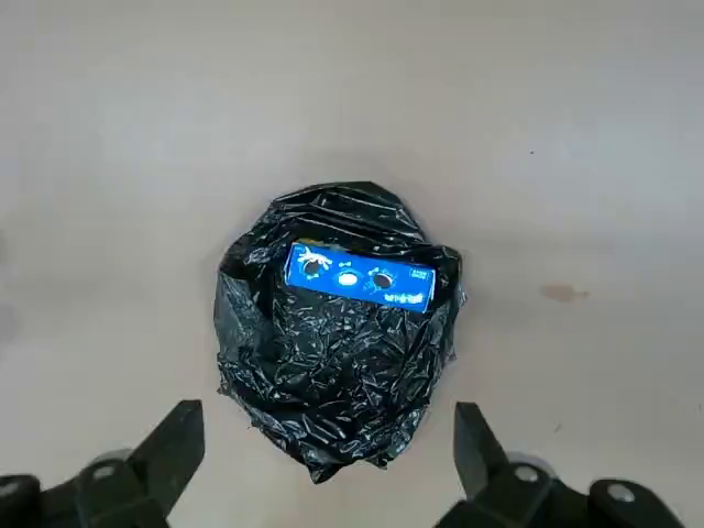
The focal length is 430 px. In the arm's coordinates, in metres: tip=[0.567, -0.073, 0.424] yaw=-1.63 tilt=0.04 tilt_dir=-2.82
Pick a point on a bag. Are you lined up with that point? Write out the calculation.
Bag: at (330, 363)
Where the gripper would land: (347, 264)
Error right in the image ≈ -0.026 m
Error up in the image ≈ -0.149 m
Image right, in the arm's axes = (cos(yaw), sin(yaw)) = (cos(-1.63), sin(-1.63)) = (-0.059, -0.998)
Image up, in the arm's axes = (-sin(yaw), cos(yaw)) = (0.998, -0.059)
Move = error right · image right + error up · image up = -0.026 · (-0.059, -0.998) + (-0.149) · (0.998, -0.059) = (-0.147, 0.035) m
Target = tip + move = (0.567, -0.073) + (-0.147, 0.035) = (0.420, -0.038) m
Distance to move = √((-0.147)² + 0.035²) = 0.151 m
Lined up (within 0.02 m)? 0.151 ≥ 0.02, so no
